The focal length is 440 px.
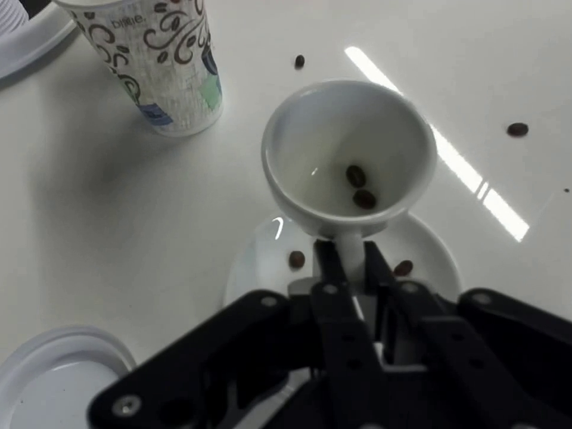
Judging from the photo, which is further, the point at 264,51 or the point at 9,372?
the point at 264,51

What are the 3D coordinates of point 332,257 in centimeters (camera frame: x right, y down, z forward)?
(1.6, 1.5, 15.3)

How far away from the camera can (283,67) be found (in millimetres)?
355

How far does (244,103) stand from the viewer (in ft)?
1.113

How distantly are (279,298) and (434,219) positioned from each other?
0.540 ft

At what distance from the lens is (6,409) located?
0.225 meters

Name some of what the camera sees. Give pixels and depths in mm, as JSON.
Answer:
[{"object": "glossy white tea cup", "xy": [339, 140], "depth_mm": 188}, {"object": "patterned paper cup", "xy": [167, 75], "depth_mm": 263}, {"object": "white saucer", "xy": [431, 254], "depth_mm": 236}]

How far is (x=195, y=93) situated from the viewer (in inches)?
11.25

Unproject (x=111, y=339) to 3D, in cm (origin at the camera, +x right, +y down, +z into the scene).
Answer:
(-9.8, 7.0, 24.0)

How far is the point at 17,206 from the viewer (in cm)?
31.8

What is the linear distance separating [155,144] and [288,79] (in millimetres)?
115

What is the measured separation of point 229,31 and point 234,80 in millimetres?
71

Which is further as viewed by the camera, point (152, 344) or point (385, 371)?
point (152, 344)

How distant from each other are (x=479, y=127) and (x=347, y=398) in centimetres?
25.8

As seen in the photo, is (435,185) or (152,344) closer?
(152,344)

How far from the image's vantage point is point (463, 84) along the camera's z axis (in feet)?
1.027

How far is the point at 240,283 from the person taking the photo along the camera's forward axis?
0.246 meters

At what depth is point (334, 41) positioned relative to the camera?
1.187 ft
